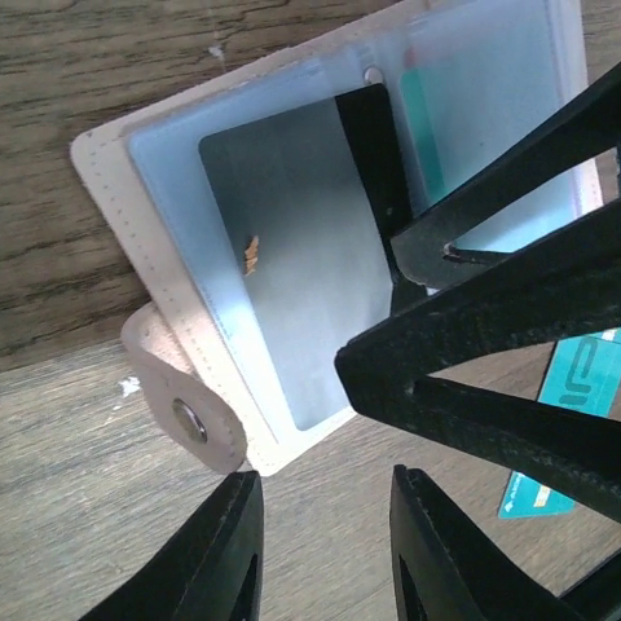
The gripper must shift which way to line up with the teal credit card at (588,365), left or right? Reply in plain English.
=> Right, that's it.
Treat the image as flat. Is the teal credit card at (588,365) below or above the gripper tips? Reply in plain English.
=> In the image, the teal credit card at (588,365) is above the gripper tips.
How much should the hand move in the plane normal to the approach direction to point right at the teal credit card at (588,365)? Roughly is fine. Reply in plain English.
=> The gripper should go 11 centimetres to the right and 4 centimetres down.
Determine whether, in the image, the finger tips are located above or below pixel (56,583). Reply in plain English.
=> The finger tips appear above pixel (56,583) in the image.
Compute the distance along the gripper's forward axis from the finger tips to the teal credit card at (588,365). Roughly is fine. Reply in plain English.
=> Roughly 12 centimetres ahead of the tips.
